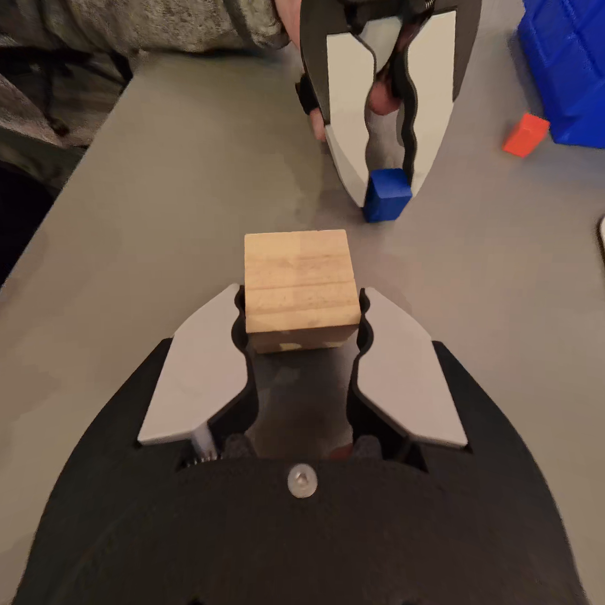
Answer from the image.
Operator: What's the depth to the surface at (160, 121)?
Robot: ~0.220 metres
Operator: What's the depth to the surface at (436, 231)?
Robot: ~0.192 metres
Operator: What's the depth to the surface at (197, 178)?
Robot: ~0.200 metres
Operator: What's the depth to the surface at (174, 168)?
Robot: ~0.202 metres
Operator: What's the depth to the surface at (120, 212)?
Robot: ~0.186 metres
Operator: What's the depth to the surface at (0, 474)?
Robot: ~0.129 metres
